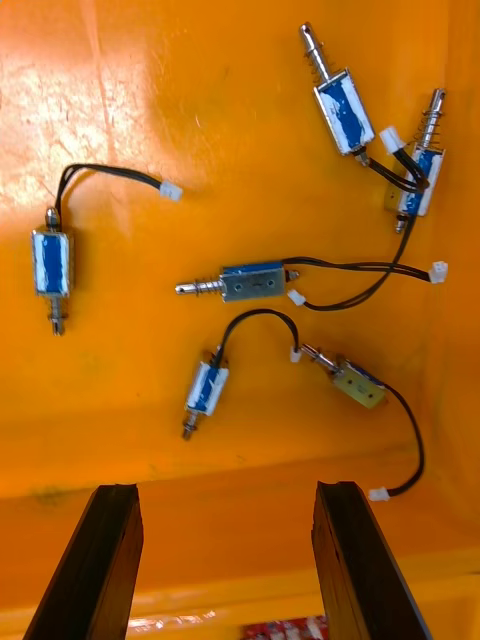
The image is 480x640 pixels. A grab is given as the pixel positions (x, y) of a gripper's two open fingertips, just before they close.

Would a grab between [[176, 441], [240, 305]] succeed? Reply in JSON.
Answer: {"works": false, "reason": "blocked"}

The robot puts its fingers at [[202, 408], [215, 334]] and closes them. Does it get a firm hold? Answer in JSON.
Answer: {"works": false, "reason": "too_narrow"}

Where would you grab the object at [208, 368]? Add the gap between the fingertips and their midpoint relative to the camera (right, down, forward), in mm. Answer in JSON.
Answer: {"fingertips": [[173, 367], [240, 385]], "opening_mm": 38, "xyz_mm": [-12, 36, 212]}

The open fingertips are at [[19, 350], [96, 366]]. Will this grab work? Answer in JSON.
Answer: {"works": false, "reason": "misses"}

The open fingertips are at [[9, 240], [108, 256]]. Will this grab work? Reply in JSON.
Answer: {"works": true}

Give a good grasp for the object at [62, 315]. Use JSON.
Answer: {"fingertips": [[16, 267], [100, 277]]}

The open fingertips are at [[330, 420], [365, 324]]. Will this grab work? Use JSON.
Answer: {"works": true}

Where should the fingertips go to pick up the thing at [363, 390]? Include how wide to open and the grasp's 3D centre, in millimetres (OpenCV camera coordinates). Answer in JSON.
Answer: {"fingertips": [[313, 391], [385, 352]], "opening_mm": 45, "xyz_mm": [65, 34, 216]}

